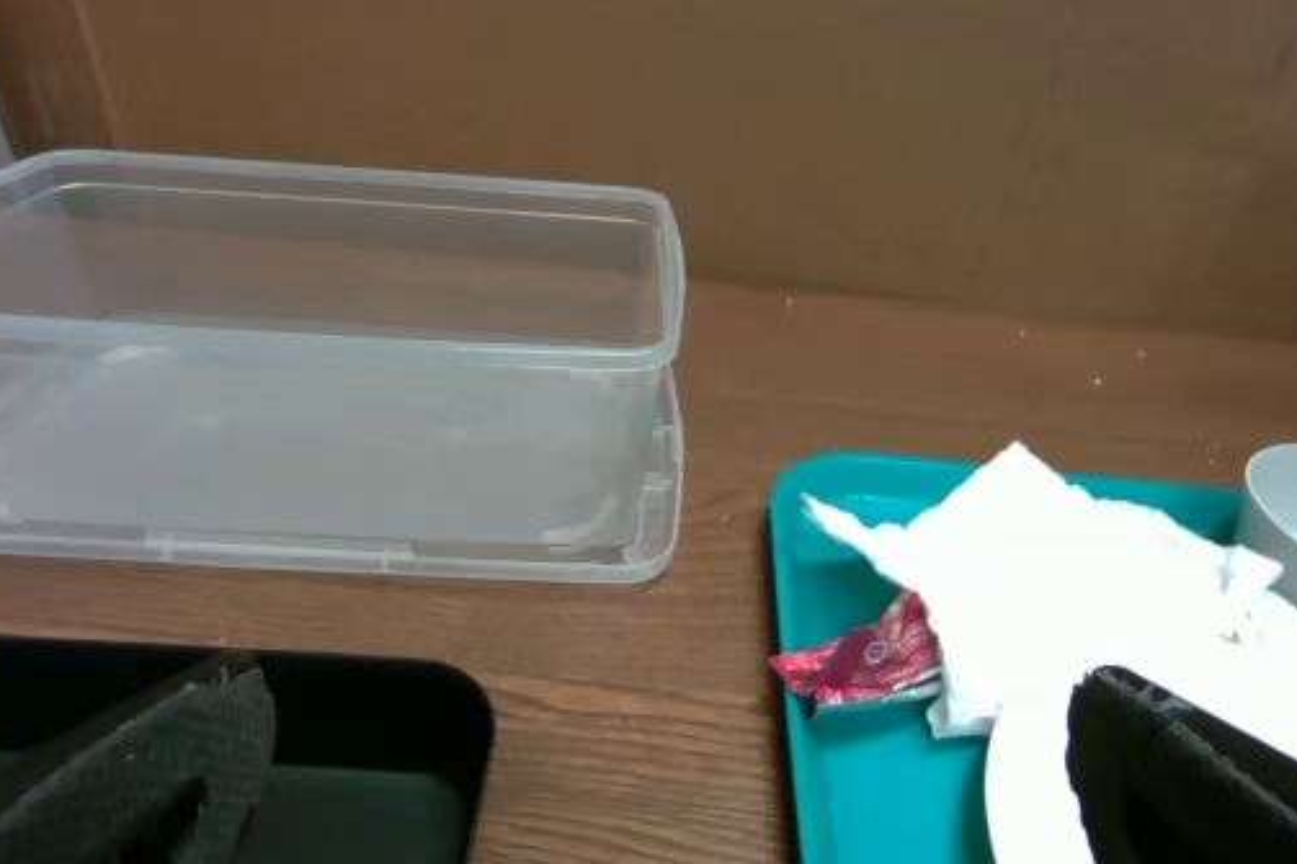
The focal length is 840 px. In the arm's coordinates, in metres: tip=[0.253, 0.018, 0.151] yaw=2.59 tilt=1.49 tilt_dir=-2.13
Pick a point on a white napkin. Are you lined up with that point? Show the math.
White napkin: pixel (1061, 576)
Spot straight below the gripper: below the image
Offset right in the image ≈ 0.167 m
Offset up in the image ≈ 0.186 m
Image right, in the arm's axes = (cos(yaw), sin(yaw)) = (cos(2.59), sin(2.59)) = (-0.852, 0.524)
Image up, in the arm's axes = (-sin(yaw), cos(yaw)) = (-0.524, -0.852)
Move = offset right × image right + offset up × image up = 0.167 × (-0.852, 0.524) + 0.186 × (-0.524, -0.852) = (-0.240, -0.071) m
Goal = tip + move = (0.253, 0.018) + (-0.240, -0.071) = (0.013, -0.053) m
Distance to move = √((-0.240)² + (-0.071)²) = 0.250 m
Lined up (within 0.02 m)? 0.250 ≥ 0.02, so no
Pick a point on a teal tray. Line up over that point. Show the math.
Teal tray: pixel (888, 785)
Spot straight below the gripper: below the image
Offset right in the image ≈ 0.083 m
Offset up in the image ≈ 0.103 m
Image right, in the arm's axes = (cos(yaw), sin(yaw)) = (cos(2.59), sin(2.59)) = (-0.852, 0.524)
Image up, in the arm's axes = (-sin(yaw), cos(yaw)) = (-0.524, -0.852)
Move = offset right × image right + offset up × image up = 0.083 × (-0.852, 0.524) + 0.103 × (-0.524, -0.852) = (-0.125, -0.044) m
Goal = tip + move = (0.253, 0.018) + (-0.125, -0.044) = (0.128, -0.026) m
Distance to move = √((-0.125)² + (-0.044)²) = 0.133 m
Lined up before the move (within 0.02 m)? 0.133 ≥ 0.02, so no
